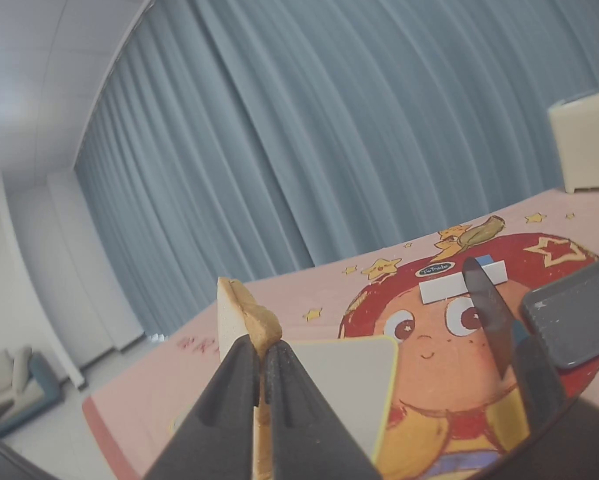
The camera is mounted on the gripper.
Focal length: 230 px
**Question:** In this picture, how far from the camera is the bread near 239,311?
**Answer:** The distance from the camera to the bread near 239,311 is 10.2 cm.

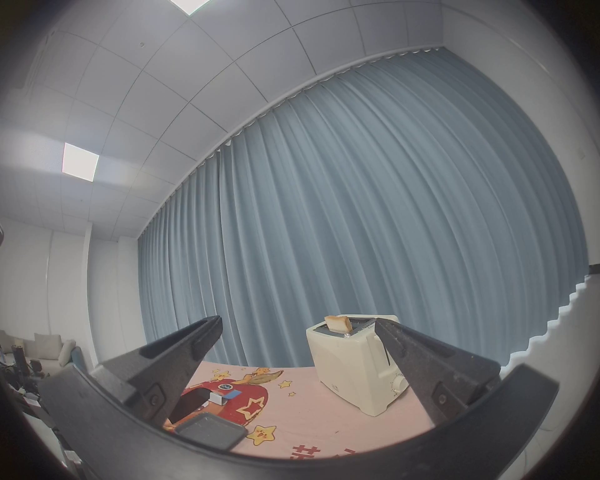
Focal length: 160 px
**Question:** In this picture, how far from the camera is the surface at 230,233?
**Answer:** The distance from the camera to the surface at 230,233 is 136.9 cm.

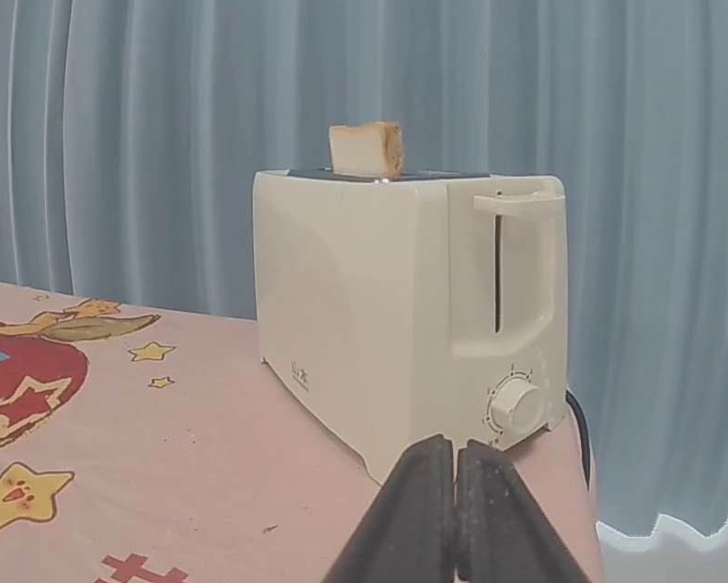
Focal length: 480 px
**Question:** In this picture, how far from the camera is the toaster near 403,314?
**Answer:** The distance from the camera to the toaster near 403,314 is 21.7 cm.

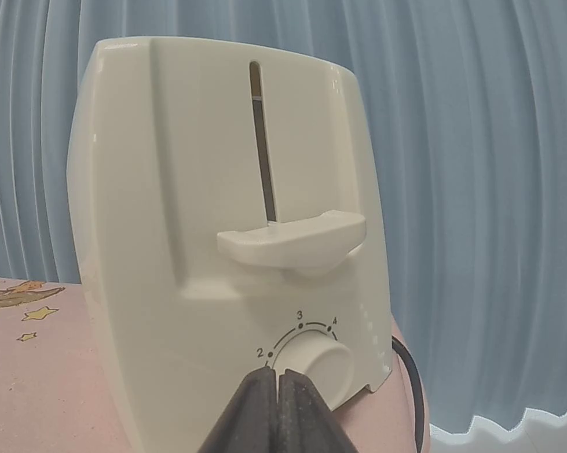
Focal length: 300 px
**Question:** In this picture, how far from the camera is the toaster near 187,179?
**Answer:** The distance from the camera to the toaster near 187,179 is 8.6 cm.

